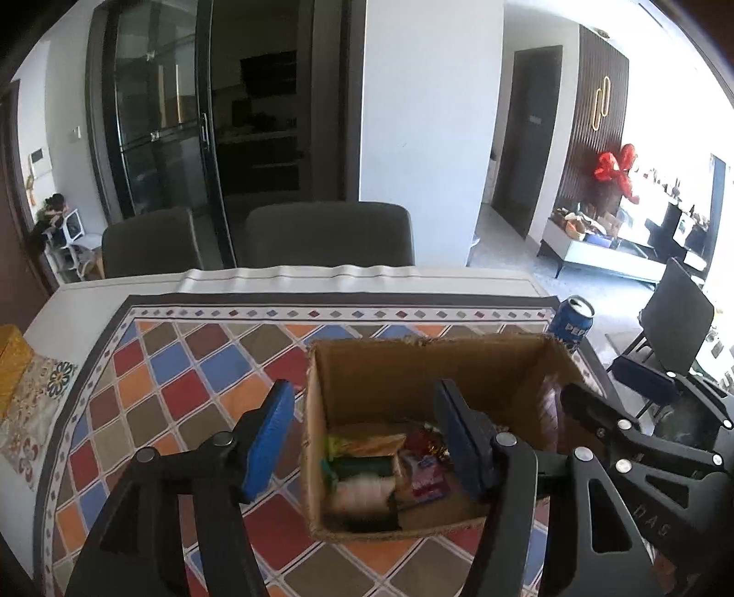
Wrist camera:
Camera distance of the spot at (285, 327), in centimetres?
roughly 43.8cm
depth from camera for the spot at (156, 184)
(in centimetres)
roughly 115.7cm
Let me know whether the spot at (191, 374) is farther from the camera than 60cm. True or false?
false
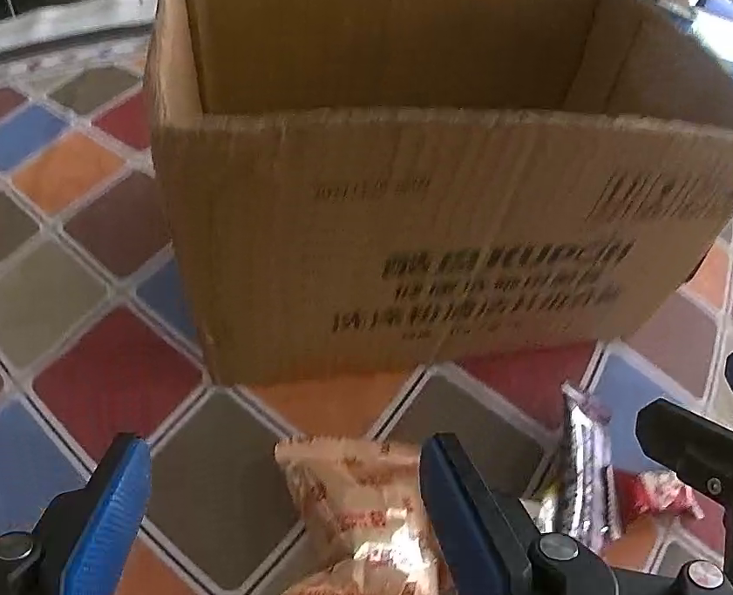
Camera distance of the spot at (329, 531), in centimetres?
roughly 17.6cm
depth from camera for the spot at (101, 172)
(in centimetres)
roughly 31.5cm
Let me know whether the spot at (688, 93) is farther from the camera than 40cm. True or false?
false
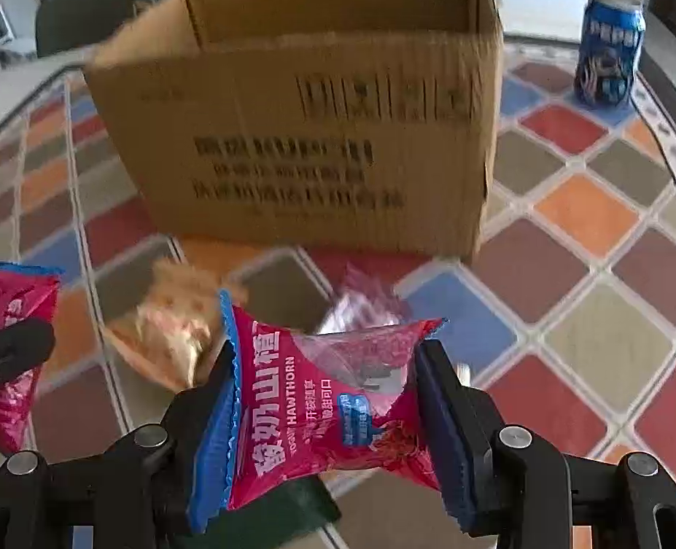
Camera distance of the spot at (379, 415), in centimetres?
roughly 10.0cm
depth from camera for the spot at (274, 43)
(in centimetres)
roughly 18.1cm
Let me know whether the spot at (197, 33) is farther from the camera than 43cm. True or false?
false
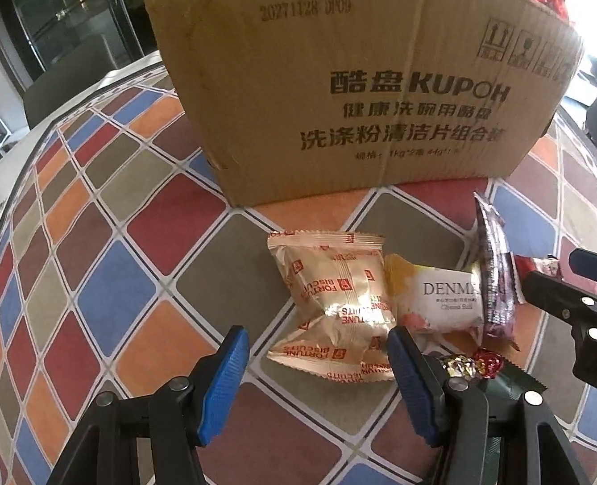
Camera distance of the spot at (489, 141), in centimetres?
roughly 14.0cm
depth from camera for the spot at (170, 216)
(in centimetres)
roughly 19.3cm
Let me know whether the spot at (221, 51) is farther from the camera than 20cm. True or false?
false
